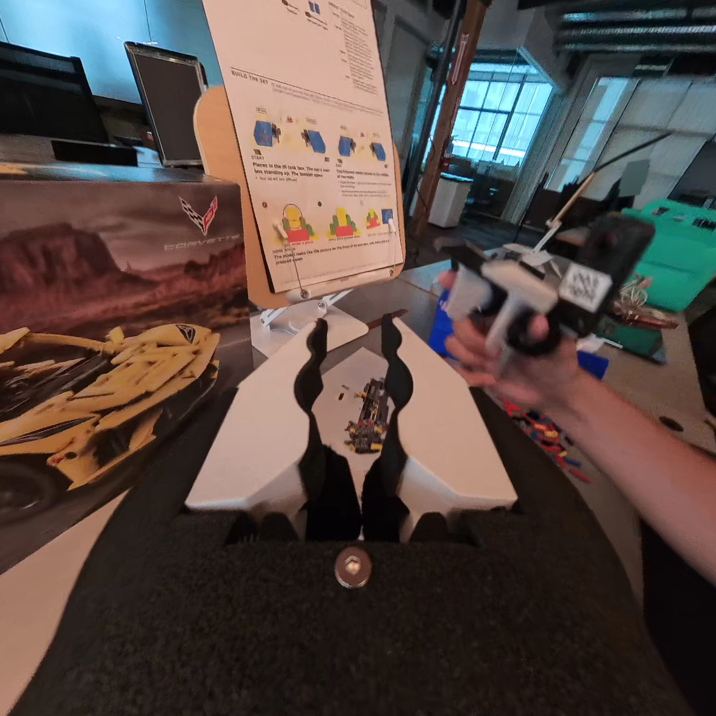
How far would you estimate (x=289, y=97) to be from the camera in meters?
0.363

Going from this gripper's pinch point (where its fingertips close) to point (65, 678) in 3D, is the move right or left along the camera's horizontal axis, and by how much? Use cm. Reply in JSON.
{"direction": "left", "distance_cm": 4.0}

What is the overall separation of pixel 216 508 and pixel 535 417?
526 millimetres

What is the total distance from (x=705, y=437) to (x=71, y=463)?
869mm

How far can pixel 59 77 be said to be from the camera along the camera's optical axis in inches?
61.37

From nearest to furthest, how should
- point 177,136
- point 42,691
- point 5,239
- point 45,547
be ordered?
point 42,691
point 5,239
point 45,547
point 177,136

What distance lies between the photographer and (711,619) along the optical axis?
0.865 feet

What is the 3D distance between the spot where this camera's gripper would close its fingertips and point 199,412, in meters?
0.257

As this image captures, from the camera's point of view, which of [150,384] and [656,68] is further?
[656,68]

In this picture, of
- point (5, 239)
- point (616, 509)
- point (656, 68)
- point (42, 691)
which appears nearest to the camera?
point (42, 691)

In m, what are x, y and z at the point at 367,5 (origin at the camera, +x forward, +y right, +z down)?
(0.446, 0.015, -0.524)

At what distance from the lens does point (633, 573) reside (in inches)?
12.13

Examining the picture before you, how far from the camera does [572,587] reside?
0.051 m

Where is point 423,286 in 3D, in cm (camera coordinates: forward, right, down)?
(88.4, 19.4, -21.1)

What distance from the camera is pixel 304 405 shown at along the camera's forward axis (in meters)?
0.089

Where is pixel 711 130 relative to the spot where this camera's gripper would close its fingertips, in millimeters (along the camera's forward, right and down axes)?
(4694, 5700, -3658)

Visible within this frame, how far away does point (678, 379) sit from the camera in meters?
0.680

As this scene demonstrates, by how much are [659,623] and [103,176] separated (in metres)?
0.557

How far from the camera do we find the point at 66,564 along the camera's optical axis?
0.237m

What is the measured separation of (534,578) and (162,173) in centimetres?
33.1

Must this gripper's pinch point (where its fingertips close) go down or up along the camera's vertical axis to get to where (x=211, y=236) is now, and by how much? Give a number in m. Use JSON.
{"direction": "up", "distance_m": 0.090}

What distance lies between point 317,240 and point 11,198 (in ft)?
0.988

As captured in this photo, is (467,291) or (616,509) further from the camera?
(616,509)

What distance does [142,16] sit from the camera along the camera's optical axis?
2.562 metres

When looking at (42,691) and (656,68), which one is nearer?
(42,691)

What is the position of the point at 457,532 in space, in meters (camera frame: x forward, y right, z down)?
(0.064, 0.021, 0.037)

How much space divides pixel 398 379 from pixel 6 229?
22.3 cm
